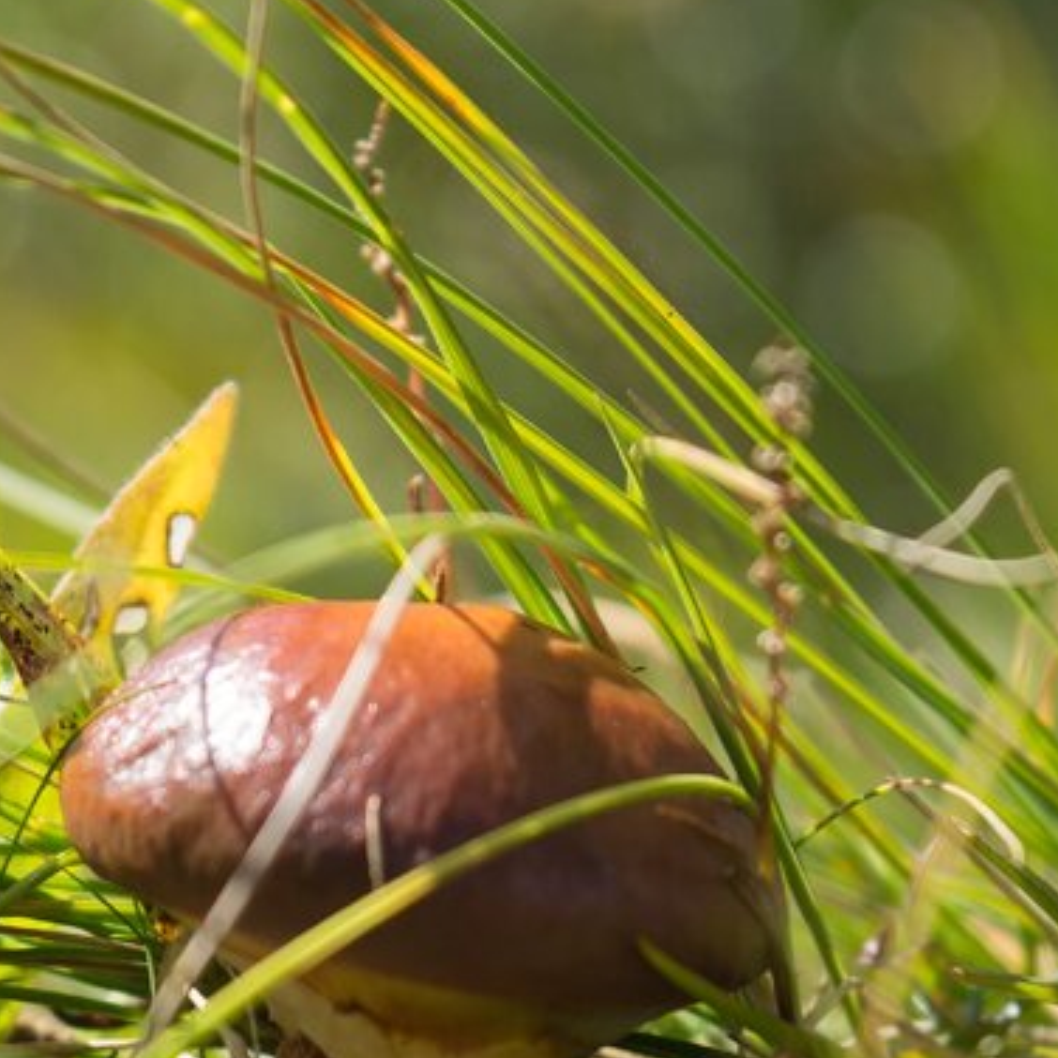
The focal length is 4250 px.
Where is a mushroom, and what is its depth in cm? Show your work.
Location: (386, 797)
Edge pixels: (116, 687), (671, 1005)
Size in pixels = sqrt((671 - 116)**2 + (1005 - 687)**2) = 640 px
Real size ~ 5.8 cm
Distance = focal length * real size / size in pixels = 4250 * 5.8 / 640 = 38.5 cm
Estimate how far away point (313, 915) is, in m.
0.38
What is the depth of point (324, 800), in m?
0.38
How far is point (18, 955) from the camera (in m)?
0.43
